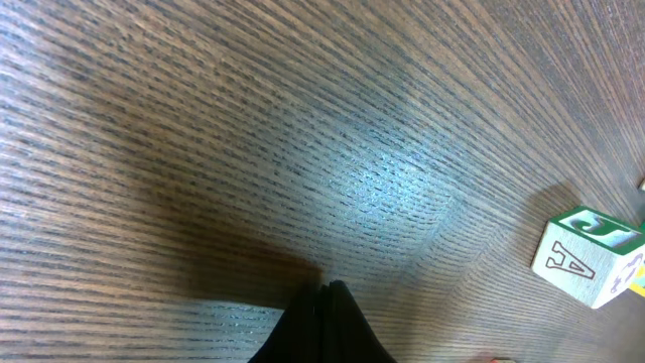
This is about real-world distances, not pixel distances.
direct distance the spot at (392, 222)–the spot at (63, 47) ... 3.4in
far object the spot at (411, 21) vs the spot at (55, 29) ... the spot at (411, 21)
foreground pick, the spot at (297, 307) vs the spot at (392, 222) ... the spot at (297, 307)
